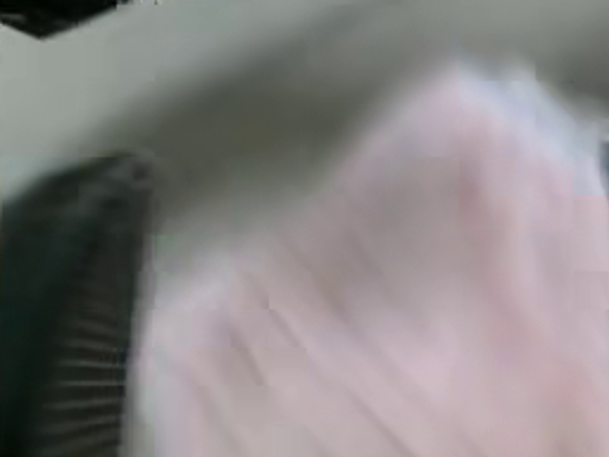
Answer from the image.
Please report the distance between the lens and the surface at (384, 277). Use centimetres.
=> 23.6 centimetres.
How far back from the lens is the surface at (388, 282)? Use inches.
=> About 9.2 inches from the camera.
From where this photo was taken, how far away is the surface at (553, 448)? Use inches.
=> Around 7.5 inches.
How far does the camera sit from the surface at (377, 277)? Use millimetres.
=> Roughly 237 millimetres.
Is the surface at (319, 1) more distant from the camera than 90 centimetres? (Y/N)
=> N
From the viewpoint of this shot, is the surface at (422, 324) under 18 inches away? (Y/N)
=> Y
